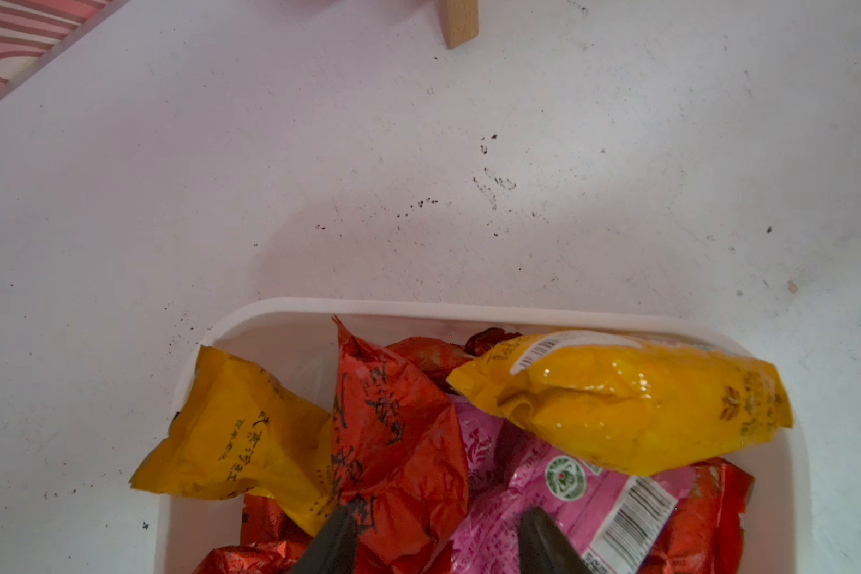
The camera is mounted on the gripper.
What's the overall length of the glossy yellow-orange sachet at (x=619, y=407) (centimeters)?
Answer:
10.6 cm, roughly.
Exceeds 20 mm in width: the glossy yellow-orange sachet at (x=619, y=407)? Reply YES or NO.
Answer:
YES
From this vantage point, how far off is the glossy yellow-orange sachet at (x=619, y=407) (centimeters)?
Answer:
Around 9.9 cm.
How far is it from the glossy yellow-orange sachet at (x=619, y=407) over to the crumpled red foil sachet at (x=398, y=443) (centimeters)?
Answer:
It comes to 6.9 cm.
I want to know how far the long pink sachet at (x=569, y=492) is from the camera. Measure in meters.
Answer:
0.128 m or so.
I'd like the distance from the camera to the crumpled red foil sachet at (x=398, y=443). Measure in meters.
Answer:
Approximately 0.124 m.
